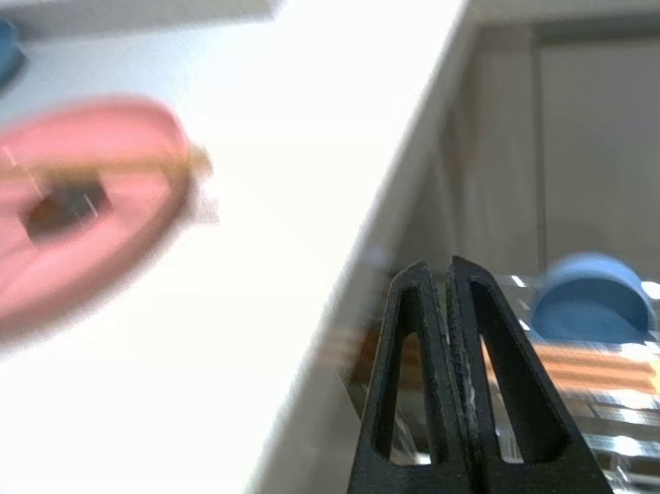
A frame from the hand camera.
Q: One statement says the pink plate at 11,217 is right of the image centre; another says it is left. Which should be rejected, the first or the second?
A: the first
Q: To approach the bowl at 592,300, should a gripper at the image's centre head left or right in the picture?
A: right
